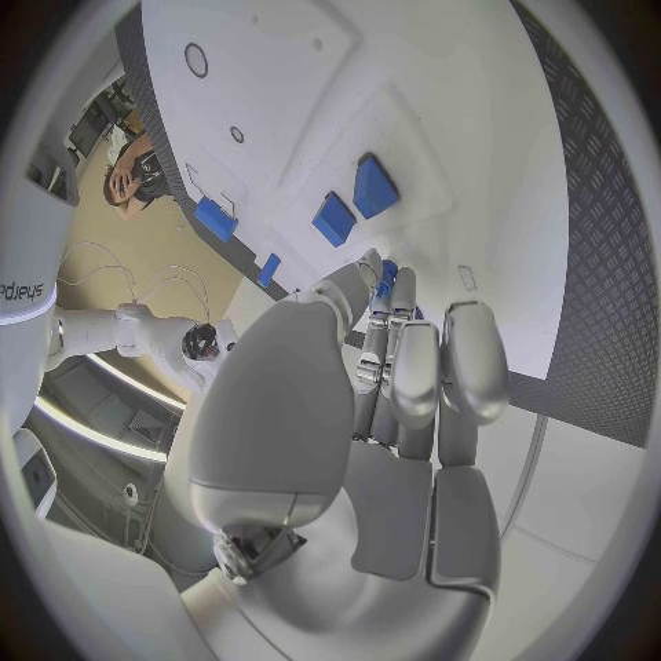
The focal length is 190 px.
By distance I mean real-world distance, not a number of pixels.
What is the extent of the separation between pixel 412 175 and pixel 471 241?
43 mm

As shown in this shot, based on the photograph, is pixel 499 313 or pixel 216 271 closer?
pixel 499 313

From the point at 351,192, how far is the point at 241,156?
95mm

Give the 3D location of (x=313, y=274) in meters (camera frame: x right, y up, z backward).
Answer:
(-0.026, 0.058, -0.230)

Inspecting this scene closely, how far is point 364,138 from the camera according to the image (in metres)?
0.064

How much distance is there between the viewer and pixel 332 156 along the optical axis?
0.080 metres

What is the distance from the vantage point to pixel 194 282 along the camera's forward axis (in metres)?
1.743

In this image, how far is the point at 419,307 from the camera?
0.529 ft

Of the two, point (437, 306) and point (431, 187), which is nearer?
point (431, 187)

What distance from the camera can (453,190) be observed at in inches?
2.54

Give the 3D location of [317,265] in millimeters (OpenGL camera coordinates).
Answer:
(-19, 62, -209)

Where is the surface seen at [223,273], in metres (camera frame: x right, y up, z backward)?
(-1.240, 0.534, -1.871)

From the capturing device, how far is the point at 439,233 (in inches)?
3.49

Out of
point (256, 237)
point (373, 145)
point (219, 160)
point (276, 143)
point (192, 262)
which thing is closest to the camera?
point (373, 145)

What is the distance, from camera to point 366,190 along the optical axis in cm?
7.0

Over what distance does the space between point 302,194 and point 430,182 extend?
87 mm

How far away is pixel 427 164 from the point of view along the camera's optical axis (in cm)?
6.0

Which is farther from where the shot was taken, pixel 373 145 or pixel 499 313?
pixel 499 313

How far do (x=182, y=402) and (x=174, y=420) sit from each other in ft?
1.349

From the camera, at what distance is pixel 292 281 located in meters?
0.288

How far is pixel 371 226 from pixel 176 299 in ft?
7.362

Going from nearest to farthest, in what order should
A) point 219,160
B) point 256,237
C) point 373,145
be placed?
point 373,145
point 219,160
point 256,237

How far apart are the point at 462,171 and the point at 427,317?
12.4 cm
